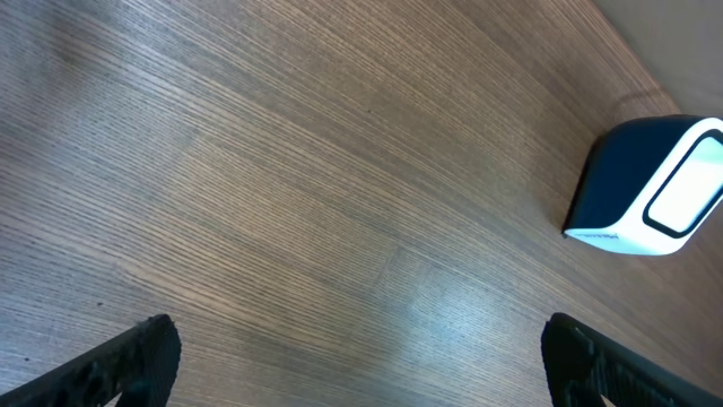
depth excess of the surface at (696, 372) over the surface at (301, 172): 21.4 centimeters
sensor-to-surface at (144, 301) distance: 22.5 centimeters
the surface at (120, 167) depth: 21.4 centimeters
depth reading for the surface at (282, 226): 25.2 centimeters
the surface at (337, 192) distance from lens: 26.4 centimeters
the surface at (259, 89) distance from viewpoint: 23.8 centimeters
